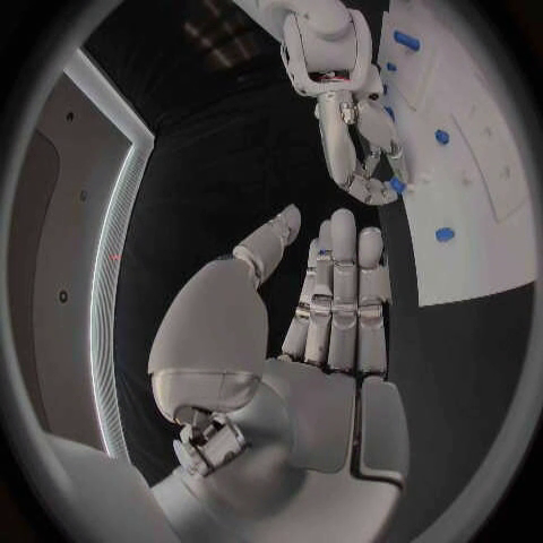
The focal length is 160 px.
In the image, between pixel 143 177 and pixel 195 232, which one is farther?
pixel 143 177

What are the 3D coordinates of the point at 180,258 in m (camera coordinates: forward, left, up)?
(0.726, 0.493, 0.053)

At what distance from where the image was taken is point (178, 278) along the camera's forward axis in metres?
0.702

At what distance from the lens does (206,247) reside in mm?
701

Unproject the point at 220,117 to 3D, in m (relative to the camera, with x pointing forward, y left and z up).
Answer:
(0.956, 0.432, 0.986)

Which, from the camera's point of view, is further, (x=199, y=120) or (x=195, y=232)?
(x=199, y=120)

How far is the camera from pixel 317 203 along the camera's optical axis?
1.980ft

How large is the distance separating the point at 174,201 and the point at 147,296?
0.502 meters

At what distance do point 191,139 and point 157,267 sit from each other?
0.862 metres

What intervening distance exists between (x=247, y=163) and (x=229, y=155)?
16.3 cm

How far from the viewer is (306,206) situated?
0.611 meters

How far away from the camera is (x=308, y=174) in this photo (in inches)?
25.33

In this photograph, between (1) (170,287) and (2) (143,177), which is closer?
(1) (170,287)

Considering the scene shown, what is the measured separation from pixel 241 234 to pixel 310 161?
431mm

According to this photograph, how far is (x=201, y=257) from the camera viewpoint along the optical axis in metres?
0.693

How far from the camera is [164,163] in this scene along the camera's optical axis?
3.258 feet

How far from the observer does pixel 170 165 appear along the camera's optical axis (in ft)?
3.148

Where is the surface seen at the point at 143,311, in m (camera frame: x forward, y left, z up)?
(0.712, 0.780, -0.193)

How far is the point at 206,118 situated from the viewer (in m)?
1.005

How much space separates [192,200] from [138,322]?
684 millimetres

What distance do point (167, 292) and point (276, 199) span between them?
0.666 meters
